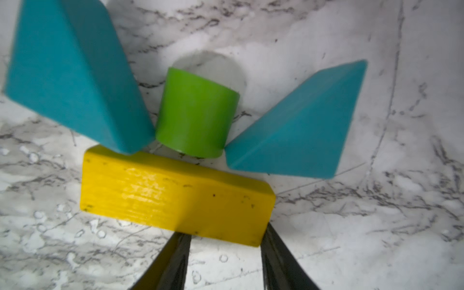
**How distant is the yellow bar at (170,196) from the gripper fingertips?
1) 3 centimeters
2) 2 centimeters
3) 4 centimeters**
3) 4 centimeters

